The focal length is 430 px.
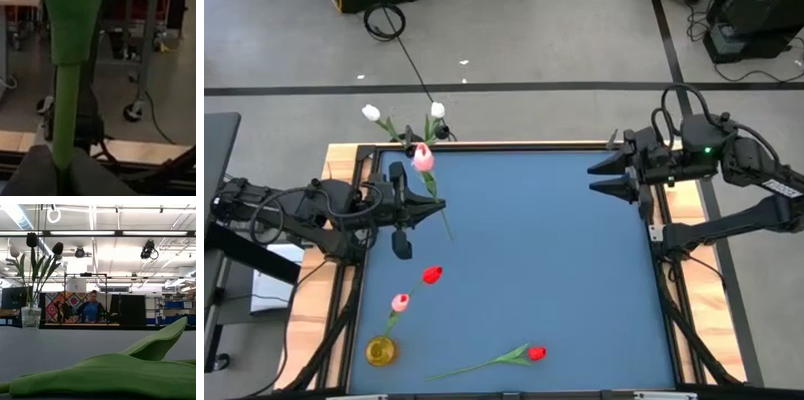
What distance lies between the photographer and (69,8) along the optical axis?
3.41 inches

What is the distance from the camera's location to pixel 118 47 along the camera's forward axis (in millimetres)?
3702

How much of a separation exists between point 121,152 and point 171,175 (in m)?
0.13

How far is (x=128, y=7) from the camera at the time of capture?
339.1cm

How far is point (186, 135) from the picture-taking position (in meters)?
2.75

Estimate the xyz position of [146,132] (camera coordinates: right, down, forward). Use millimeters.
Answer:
(280, 213, 2743)

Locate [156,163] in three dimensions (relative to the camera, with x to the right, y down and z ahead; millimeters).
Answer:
(104, 121, 828)

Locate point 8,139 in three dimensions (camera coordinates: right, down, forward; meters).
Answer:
(-0.187, 0.086, 0.880)

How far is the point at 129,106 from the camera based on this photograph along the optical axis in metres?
3.00

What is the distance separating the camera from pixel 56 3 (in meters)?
0.09

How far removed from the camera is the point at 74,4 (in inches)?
3.40

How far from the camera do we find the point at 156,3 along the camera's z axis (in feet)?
8.94

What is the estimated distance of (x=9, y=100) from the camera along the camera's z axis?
305.5 centimetres
